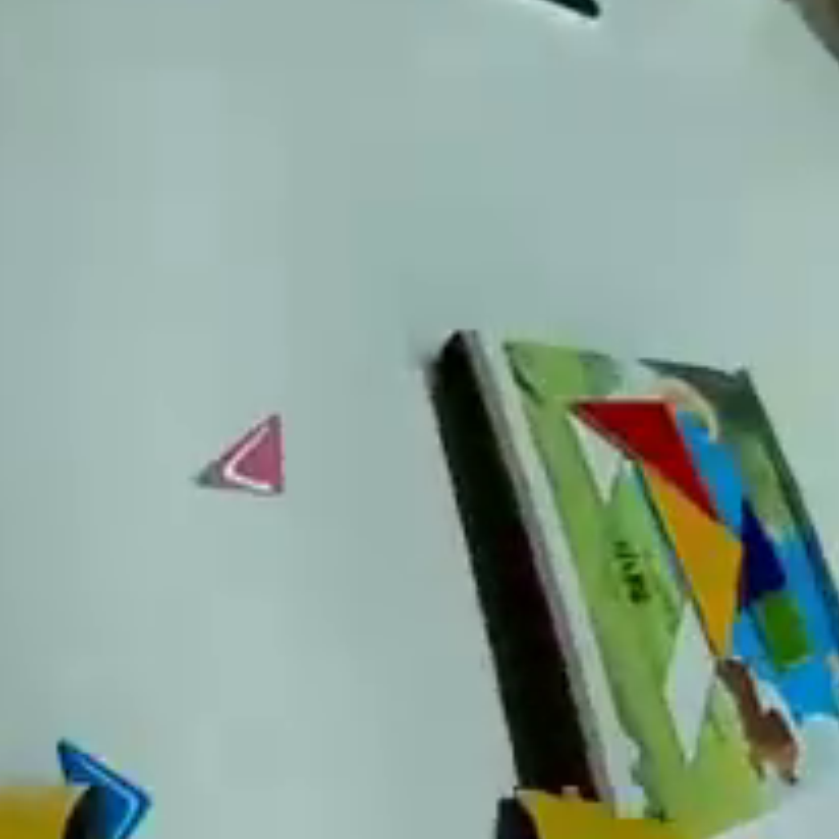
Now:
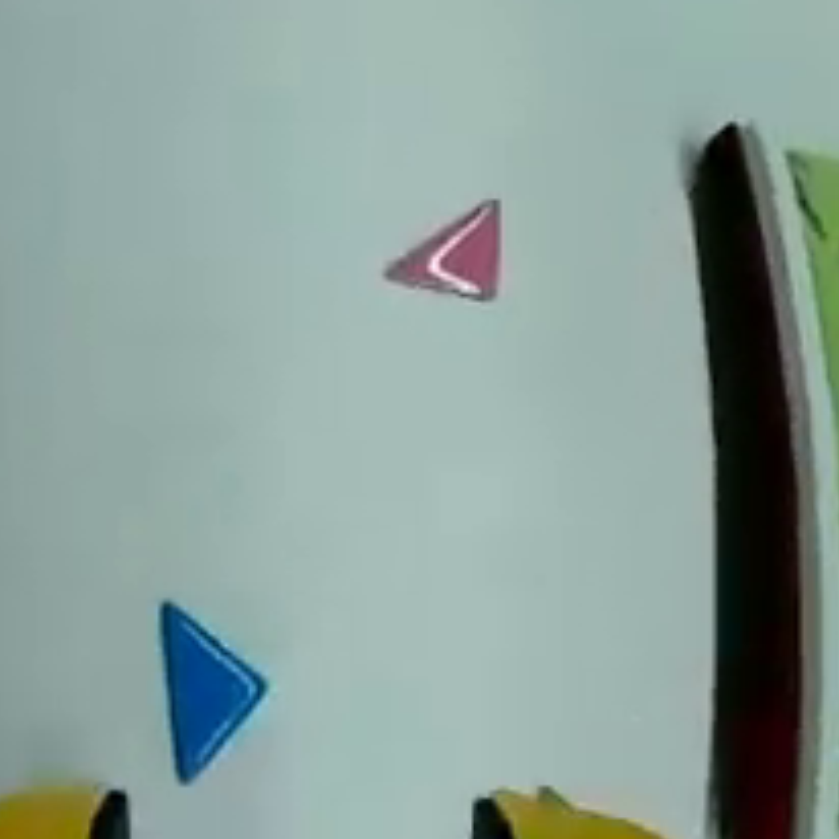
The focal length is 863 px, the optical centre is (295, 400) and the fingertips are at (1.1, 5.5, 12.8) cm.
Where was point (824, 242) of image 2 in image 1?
[543, 409]
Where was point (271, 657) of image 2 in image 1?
[149, 779]
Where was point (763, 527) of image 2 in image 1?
[525, 633]
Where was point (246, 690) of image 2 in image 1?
[132, 805]
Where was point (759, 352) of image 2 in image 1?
[500, 502]
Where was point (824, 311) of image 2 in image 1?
[549, 462]
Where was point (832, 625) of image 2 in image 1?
[599, 696]
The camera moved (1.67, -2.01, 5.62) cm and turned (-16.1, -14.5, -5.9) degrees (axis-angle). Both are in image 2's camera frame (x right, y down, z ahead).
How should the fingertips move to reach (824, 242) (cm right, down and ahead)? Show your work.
Match in image 1: (543, 409)
Lens distortion: too large to triangulate
Depth by eye ≈ 21.7 cm
Right of the camera ≈ 15.6 cm
Down from the camera ≈ -4.7 cm
Offset = (right, down, depth) − fingertips = (15.6, -4.7, 21.7) − (1.1, 5.5, 12.8) = (14.5, -10.2, 8.9) cm
Would closing now pinch that exact spot? no
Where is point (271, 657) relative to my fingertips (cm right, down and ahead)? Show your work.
Match in image 1: (149, 779)
Lens distortion: too large to triangulate
Depth by eye ≈ 18.4 cm
Right of the camera ≈ -0.5 cm
Down from the camera ≈ 5.7 cm
Offset = (right, down, depth) − fingertips = (-0.5, 5.7, 18.4) − (1.1, 5.5, 12.8) = (-1.6, 0.2, 5.6) cm
Would closing now pinch that exact spot? no
